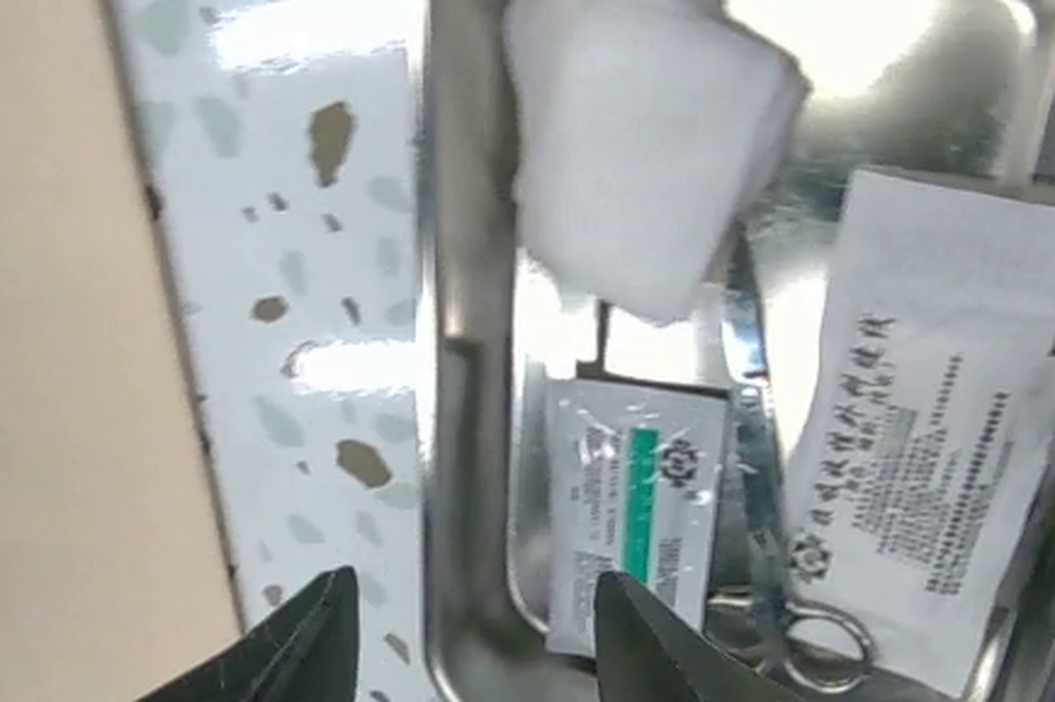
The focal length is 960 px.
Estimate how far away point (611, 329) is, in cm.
26.0
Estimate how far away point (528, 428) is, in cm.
28.5
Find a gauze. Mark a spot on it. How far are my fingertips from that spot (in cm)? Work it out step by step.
Where the fingertips would meet: at (474, 594), depth ≈ 14.9 cm
Gauze: at (647, 100), depth ≈ 21.2 cm
Forward = object depth − fingertip depth = 21.2 − 14.9 = 6.3 cm
Right of the fingertips ≈ 3.8 cm
Down from the fingertips ≈ -10.2 cm
Total distance = √(forward² + right² + down²) = √(6.3² + 3.8² + (-10.2)²) = 12.6 cm
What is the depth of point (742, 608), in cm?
27.7
